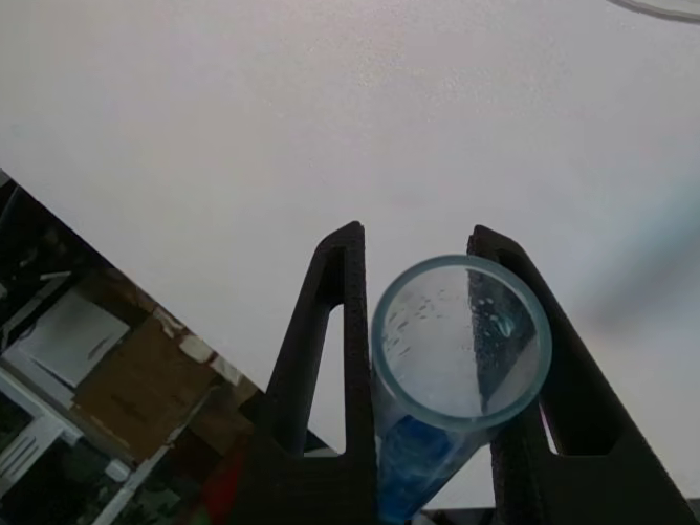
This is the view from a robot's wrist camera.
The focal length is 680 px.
(1) Out of the spot at 582,66 and the spot at 568,226, which is closer in?
Solution: The spot at 582,66.
(2) Which has more distance from the camera: the spot at 64,45 or the spot at 434,70?
Solution: The spot at 64,45.
(3) What's the camera depth reading for the spot at 529,191 (meters)? Roughly is fine.
Solution: 0.22m.
